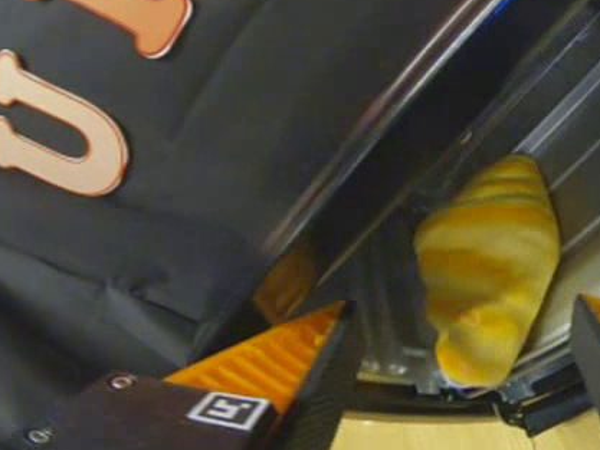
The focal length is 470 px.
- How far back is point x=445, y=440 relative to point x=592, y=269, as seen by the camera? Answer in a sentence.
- The camera's distance to point x=445, y=440 is greater than its distance to point x=592, y=269 by 144 mm.
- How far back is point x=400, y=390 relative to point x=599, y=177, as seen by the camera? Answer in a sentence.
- The camera's distance to point x=400, y=390 is greater than its distance to point x=599, y=177 by 42 mm.
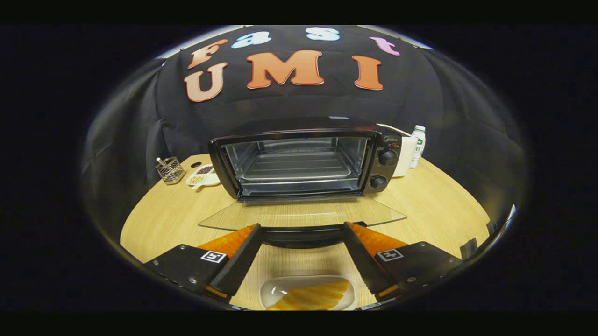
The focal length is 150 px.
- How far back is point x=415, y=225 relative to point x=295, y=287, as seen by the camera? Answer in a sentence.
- The camera's distance to point x=415, y=225 is greater than its distance to point x=295, y=287 by 79 mm.
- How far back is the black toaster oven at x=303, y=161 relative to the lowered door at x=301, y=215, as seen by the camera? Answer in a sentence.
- The camera's distance to the black toaster oven at x=303, y=161 is greater than its distance to the lowered door at x=301, y=215 by 88 mm.
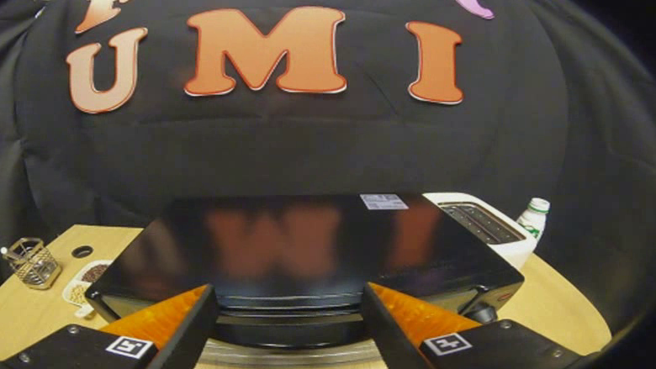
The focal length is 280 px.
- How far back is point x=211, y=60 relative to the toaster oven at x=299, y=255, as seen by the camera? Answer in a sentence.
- The camera's distance to point x=211, y=60 is greater than its distance to the toaster oven at x=299, y=255 by 414 mm.
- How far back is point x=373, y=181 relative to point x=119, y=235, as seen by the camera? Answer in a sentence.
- The camera's distance to point x=373, y=181 is greater than its distance to point x=119, y=235 by 259 mm.
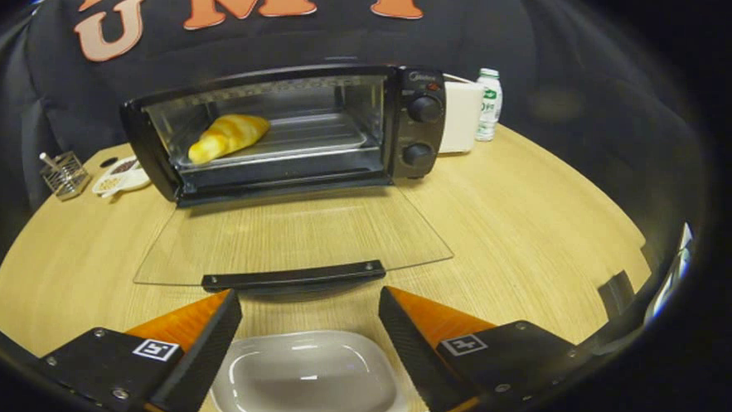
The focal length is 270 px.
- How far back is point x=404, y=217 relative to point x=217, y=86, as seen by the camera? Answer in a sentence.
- The camera's distance to point x=404, y=217 is greater than its distance to point x=217, y=86 by 86 mm.
